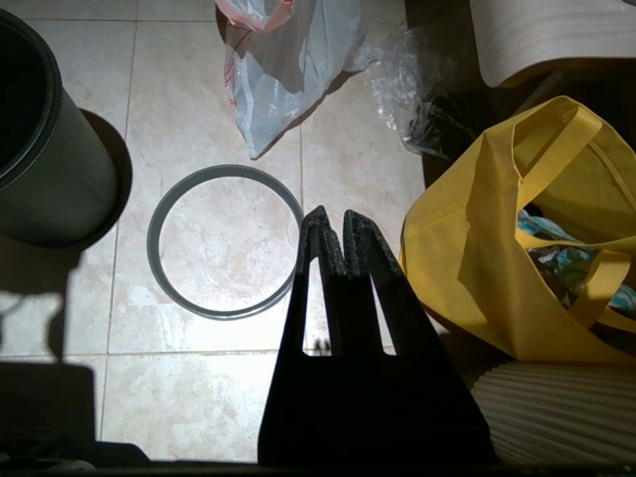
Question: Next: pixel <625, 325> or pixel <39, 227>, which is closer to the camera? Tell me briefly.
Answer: Of pixel <625, 325> and pixel <39, 227>, the camera is closer to pixel <625, 325>.

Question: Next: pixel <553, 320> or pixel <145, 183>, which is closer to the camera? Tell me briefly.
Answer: Of pixel <553, 320> and pixel <145, 183>, the camera is closer to pixel <553, 320>.

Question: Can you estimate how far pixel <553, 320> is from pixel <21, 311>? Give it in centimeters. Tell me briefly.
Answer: The estimated distance from pixel <553, 320> to pixel <21, 311> is 72.4 cm.

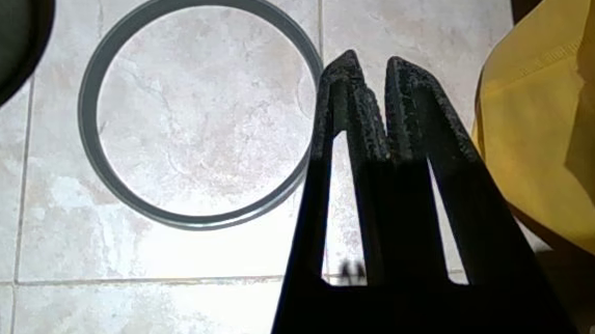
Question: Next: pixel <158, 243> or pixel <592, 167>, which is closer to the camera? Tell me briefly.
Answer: Of pixel <158, 243> and pixel <592, 167>, the camera is closer to pixel <592, 167>.

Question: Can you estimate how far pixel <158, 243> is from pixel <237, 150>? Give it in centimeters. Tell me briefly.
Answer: The estimated distance from pixel <158, 243> to pixel <237, 150> is 12.1 cm.

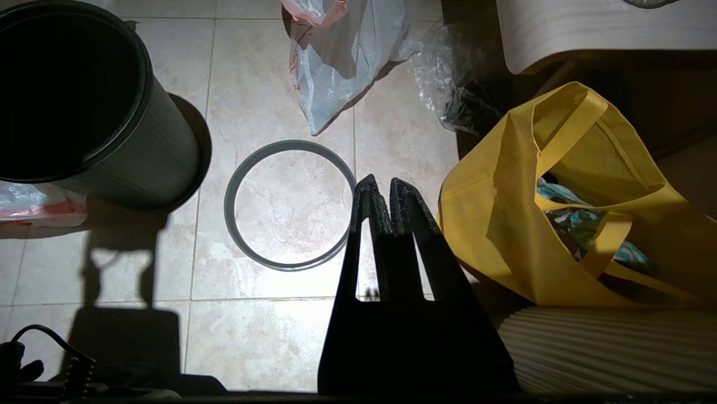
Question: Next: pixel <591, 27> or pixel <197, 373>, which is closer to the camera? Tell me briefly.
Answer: Of pixel <591, 27> and pixel <197, 373>, the camera is closer to pixel <591, 27>.

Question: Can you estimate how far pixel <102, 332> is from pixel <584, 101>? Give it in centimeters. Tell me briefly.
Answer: The estimated distance from pixel <102, 332> to pixel <584, 101> is 80.9 cm.

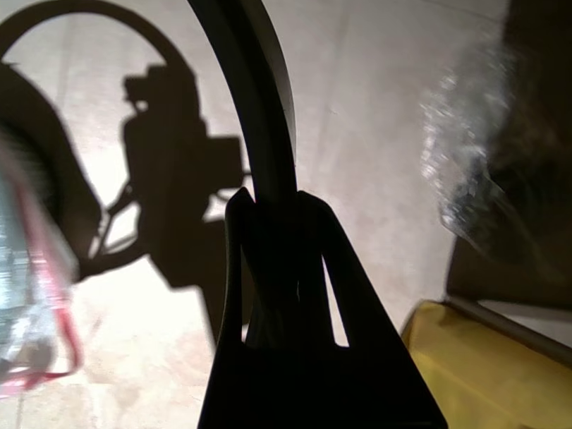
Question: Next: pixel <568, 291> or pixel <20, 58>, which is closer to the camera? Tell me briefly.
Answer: Of pixel <568, 291> and pixel <20, 58>, the camera is closer to pixel <20, 58>.

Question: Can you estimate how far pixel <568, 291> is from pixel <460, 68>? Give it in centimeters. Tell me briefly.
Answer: The estimated distance from pixel <568, 291> to pixel <460, 68> is 35.8 cm.

